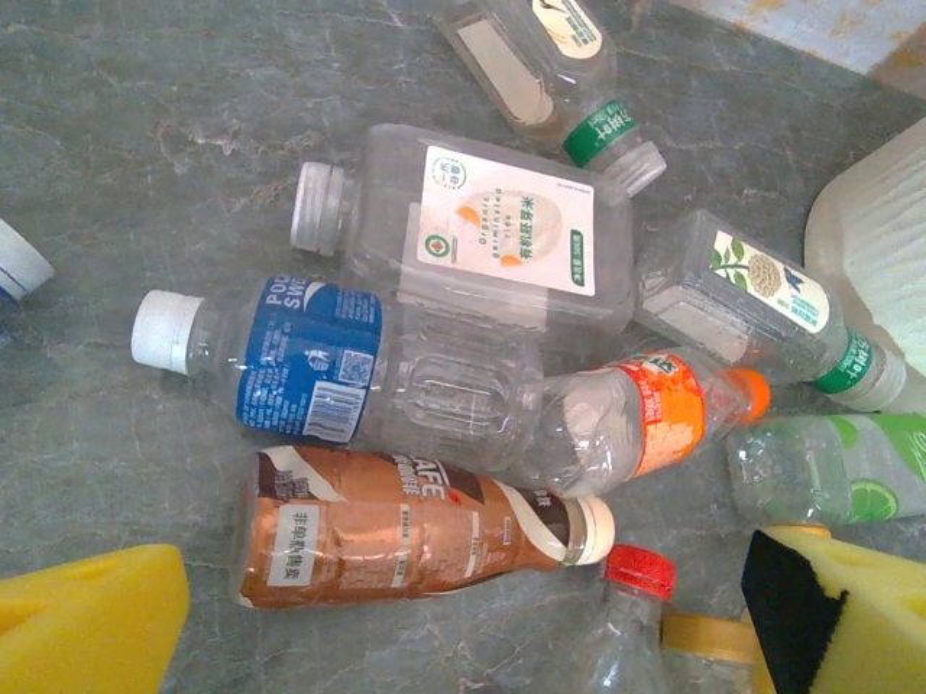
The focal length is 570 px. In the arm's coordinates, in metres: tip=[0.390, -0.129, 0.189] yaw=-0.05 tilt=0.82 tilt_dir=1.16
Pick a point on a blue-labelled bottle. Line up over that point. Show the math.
Blue-labelled bottle: pixel (310, 360)
Spot straight below the gripper: (351, 543)
Error right in the image ≈ -0.018 m
Error up in the image ≈ 0.064 m
Image right, in the arm's axes = (cos(yaw), sin(yaw)) = (cos(-0.05), sin(-0.05)) = (0.999, -0.050)
Image up, in the arm's axes = (-sin(yaw), cos(yaw)) = (0.050, 0.999)
Move = error right × image right + error up × image up = -0.018 × (0.999, -0.050) + 0.064 × (0.050, 0.999) = (-0.015, 0.065) m
New position = tip + move = (0.390, -0.129) + (-0.015, 0.065) = (0.375, -0.064) m
Length of the move = √((-0.015)² + 0.065²) = 0.067 m
Lined up already (within 0.02 m)? 0.067 ≥ 0.02, so no
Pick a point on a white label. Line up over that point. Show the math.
White label: pixel (497, 220)
Spot straight below the gripper: (351, 543)
Error right in the image ≈ 0.062 m
Error up in the image ≈ 0.141 m
Image right, in the arm's axes = (cos(yaw), sin(yaw)) = (cos(-0.05), sin(-0.05)) = (0.999, -0.050)
Image up, in the arm's axes = (-sin(yaw), cos(yaw)) = (0.050, 0.999)
Move = error right × image right + error up × image up = 0.062 × (0.999, -0.050) + 0.141 × (0.050, 0.999) = (0.069, 0.138) m
New position = tip + move = (0.390, -0.129) + (0.069, 0.138) = (0.459, 0.009) m
Length of the move = √(0.069² + 0.138²) = 0.154 m
Lined up already (within 0.02 m)? 0.154 ≥ 0.02, so no
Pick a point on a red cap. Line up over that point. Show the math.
Red cap: pixel (638, 567)
Spot straight below the gripper: (351, 543)
Error right in the image ≈ 0.129 m
Error up in the image ≈ -0.013 m
Image right, in the arm's axes = (cos(yaw), sin(yaw)) = (cos(-0.05), sin(-0.05)) = (0.999, -0.050)
Image up, in the arm's axes = (-sin(yaw), cos(yaw)) = (0.050, 0.999)
Move = error right × image right + error up × image up = 0.129 × (0.999, -0.050) + (-0.013) × (0.050, 0.999) = (0.128, -0.019) m
New position = tip + move = (0.390, -0.129) + (0.128, -0.019) = (0.518, -0.148) m
Length of the move = √(0.128² + (-0.019)²) = 0.129 m
Lined up already (within 0.02 m)? 0.129 ≥ 0.02, so no
